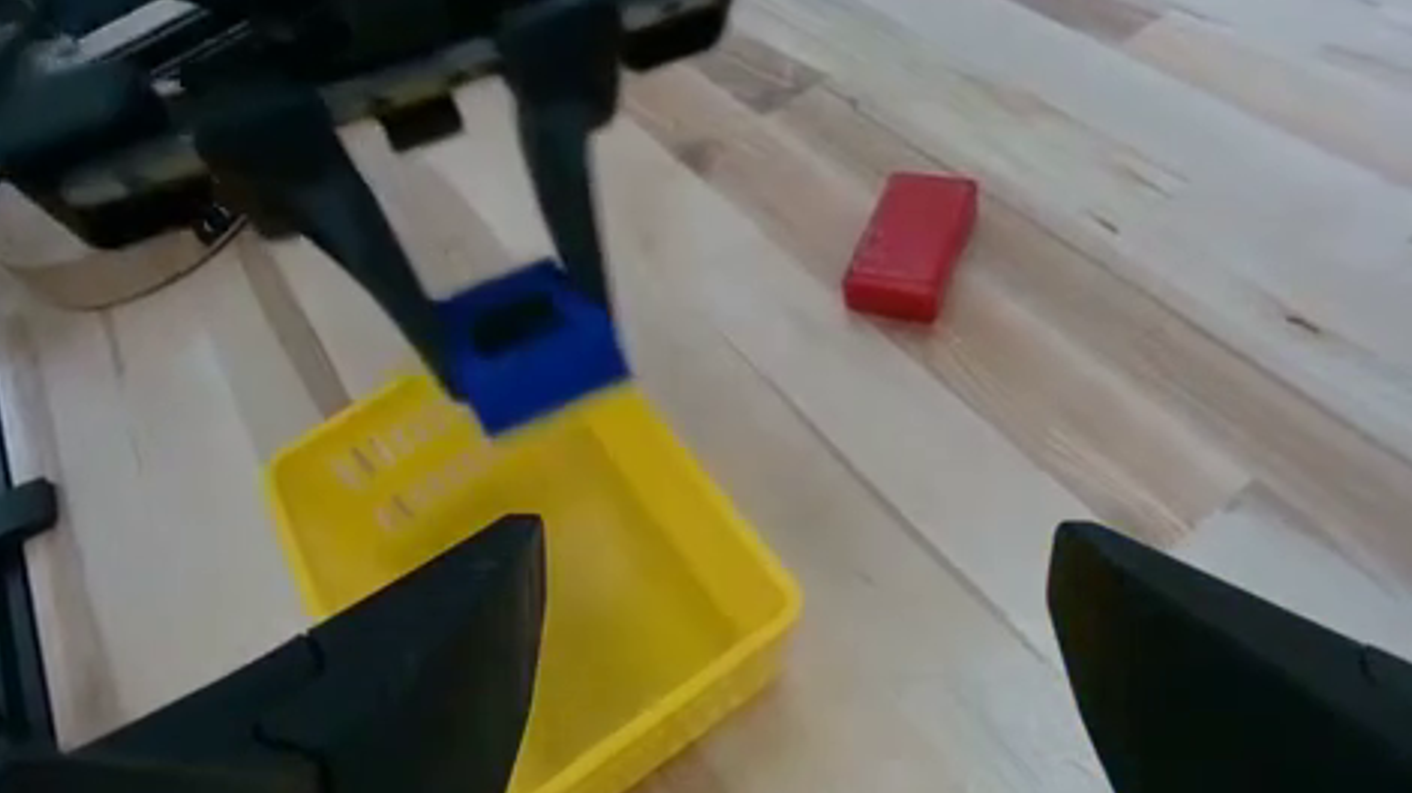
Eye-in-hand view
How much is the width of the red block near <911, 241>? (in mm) roughly 36 mm
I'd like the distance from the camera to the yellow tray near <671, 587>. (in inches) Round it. 13 in from the camera.
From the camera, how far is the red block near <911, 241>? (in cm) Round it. It's 36 cm away.
